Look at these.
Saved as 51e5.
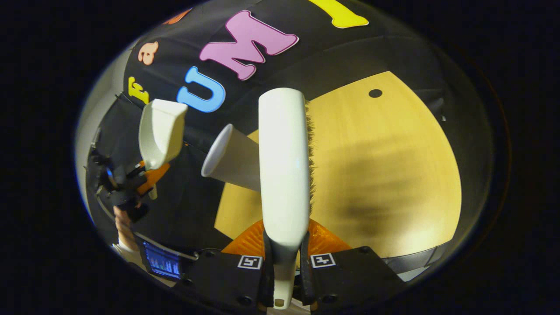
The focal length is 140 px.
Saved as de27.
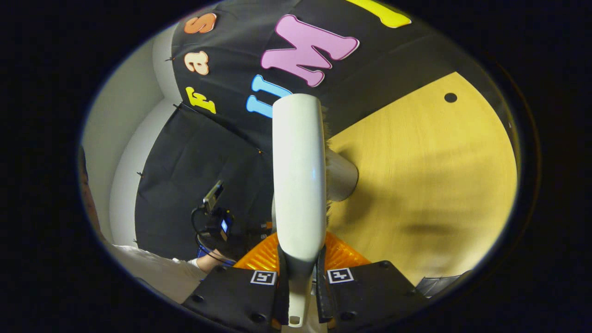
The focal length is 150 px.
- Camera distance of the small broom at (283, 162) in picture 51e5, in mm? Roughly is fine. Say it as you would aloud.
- ninety-one millimetres
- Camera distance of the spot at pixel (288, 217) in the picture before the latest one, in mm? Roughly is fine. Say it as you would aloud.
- ninety-one millimetres
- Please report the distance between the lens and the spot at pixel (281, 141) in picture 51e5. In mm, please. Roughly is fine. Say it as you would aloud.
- ninety-one millimetres
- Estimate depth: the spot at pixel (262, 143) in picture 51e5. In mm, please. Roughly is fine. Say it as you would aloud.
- ninety-six millimetres
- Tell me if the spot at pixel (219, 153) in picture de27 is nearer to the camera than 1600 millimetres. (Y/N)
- Y
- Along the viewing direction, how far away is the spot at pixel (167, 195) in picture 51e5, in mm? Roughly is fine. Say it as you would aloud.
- six hundred ninety-three millimetres
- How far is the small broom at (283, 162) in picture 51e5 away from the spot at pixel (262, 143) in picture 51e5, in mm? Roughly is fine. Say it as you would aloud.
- twenty-one millimetres
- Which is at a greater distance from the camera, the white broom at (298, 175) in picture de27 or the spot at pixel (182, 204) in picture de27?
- the spot at pixel (182, 204) in picture de27
